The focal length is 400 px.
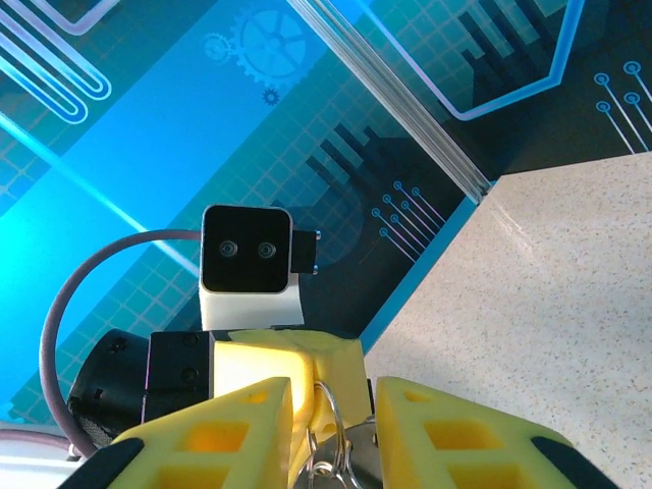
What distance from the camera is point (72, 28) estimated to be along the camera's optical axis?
0.623 meters

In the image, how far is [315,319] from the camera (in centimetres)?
77.3

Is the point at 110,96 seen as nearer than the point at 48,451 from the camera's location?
No

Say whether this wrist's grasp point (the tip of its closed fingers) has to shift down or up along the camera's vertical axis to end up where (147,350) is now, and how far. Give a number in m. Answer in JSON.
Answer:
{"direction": "down", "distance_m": 0.027}

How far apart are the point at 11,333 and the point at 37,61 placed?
425 millimetres

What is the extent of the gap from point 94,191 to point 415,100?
0.604m

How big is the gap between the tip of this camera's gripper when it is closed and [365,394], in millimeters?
36

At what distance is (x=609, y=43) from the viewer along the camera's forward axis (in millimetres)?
461

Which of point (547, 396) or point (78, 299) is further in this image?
point (78, 299)

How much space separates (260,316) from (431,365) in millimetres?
438

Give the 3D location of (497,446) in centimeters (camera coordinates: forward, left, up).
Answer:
(6.2, -2.7, -3.1)

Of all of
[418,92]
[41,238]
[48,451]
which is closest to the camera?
[48,451]

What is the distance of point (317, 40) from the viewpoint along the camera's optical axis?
29.55 inches

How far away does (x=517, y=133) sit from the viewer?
0.675 meters

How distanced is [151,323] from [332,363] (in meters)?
0.653

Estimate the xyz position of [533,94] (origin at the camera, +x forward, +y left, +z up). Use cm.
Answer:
(58.9, -30.7, 23.0)

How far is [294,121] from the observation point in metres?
0.745

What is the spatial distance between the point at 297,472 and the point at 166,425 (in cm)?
7.3

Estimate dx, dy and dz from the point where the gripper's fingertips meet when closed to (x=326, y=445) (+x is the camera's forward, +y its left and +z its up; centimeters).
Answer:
(2.7, 0.2, -2.5)

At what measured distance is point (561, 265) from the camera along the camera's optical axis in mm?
510

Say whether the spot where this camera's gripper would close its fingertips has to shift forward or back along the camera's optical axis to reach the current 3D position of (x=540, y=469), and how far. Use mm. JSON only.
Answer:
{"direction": "back", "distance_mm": 38}

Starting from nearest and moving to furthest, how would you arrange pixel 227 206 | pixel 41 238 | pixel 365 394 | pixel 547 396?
pixel 365 394, pixel 227 206, pixel 547 396, pixel 41 238

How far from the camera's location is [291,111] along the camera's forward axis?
29.23 inches

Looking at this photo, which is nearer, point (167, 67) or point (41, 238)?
point (41, 238)

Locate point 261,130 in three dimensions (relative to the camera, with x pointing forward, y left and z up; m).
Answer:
(0.727, 0.121, 0.215)

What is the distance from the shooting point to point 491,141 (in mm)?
733

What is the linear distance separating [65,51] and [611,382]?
2.764 ft
